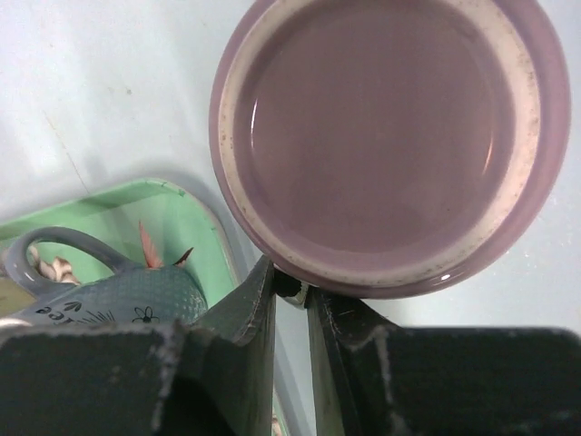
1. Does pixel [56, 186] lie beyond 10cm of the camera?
yes
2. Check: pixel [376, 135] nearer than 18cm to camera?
yes
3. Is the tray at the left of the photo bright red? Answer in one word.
No
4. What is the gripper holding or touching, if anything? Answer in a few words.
A mauve, purplish mug
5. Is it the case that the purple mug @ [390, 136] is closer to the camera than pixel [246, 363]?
no
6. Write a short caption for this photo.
Gripper at a mauve mug beside a green tray
